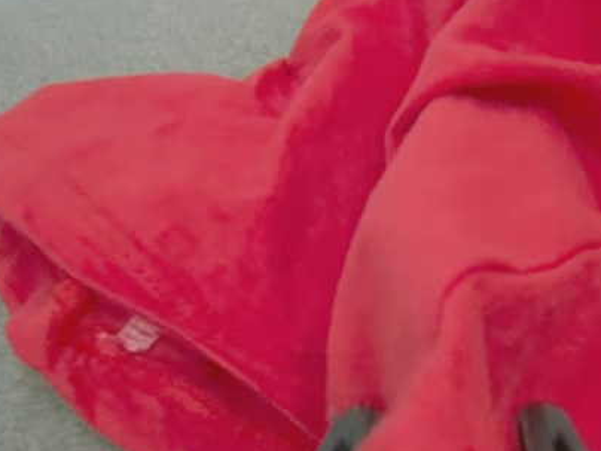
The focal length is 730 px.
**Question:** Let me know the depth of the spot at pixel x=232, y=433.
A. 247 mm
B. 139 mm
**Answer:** B

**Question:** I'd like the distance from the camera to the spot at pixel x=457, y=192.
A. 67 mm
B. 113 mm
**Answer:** B

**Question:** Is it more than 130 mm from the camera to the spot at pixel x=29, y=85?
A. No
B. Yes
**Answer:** B

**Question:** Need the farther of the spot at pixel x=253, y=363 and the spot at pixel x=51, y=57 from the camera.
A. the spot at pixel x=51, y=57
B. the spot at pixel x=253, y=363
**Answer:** A

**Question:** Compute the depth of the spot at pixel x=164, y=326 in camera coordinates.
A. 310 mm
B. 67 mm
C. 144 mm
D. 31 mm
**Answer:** C

